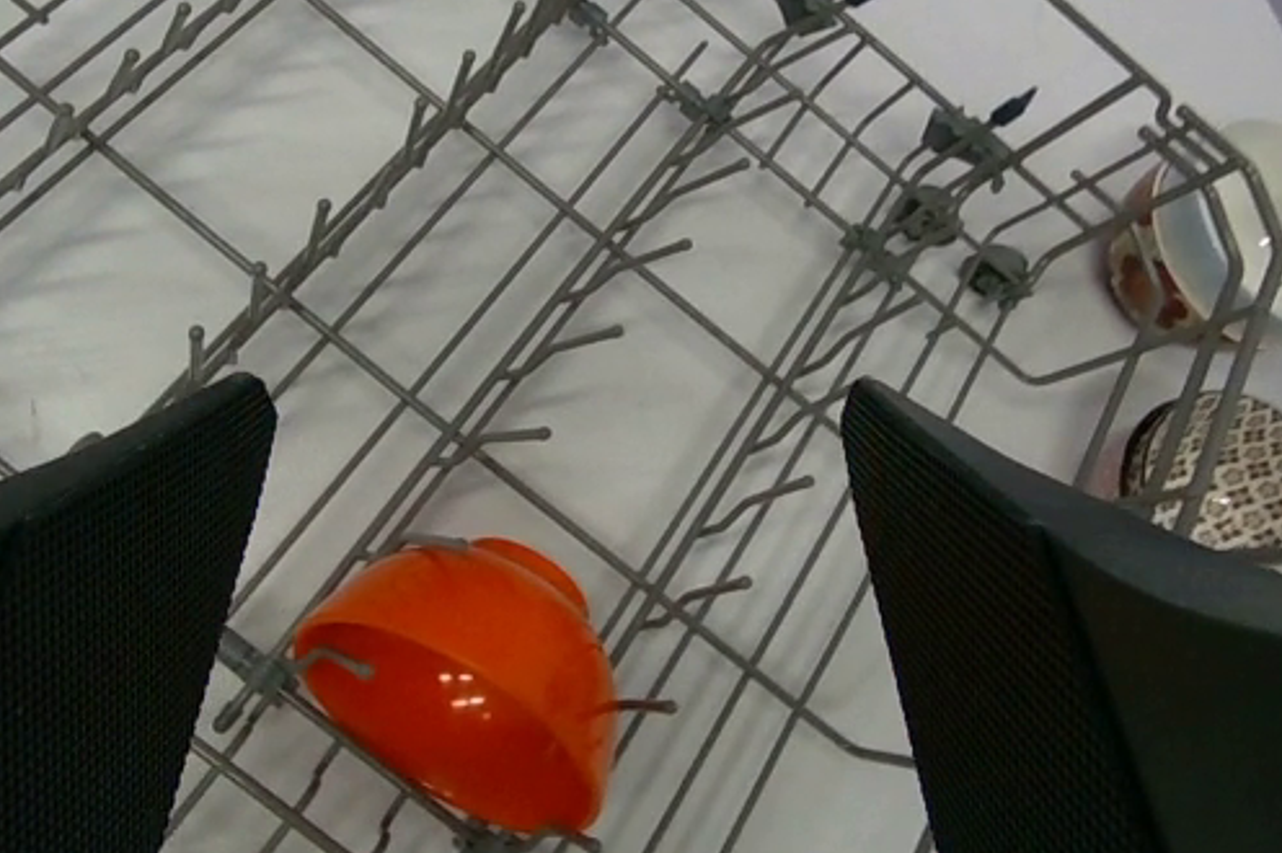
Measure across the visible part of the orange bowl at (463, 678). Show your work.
True span ≈ 9.6 cm
Edges: (352, 582), (610, 763)
Span in pixels = sqrt((610 - 352)^2 + (763 - 582)^2) = 315 px
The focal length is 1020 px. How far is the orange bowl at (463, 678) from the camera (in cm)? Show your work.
Distance = focal length * true span / span in pixels = 1020 * 9.6 / 315 = 31.1 cm
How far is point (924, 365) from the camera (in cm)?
50.6
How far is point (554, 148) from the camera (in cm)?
48.0
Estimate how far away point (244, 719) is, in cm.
35.2
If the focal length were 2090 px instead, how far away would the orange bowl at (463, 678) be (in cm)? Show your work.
Distance = focal length * true span / span in pixels = 2090 * 9.6 / 315 = 63.7 cm
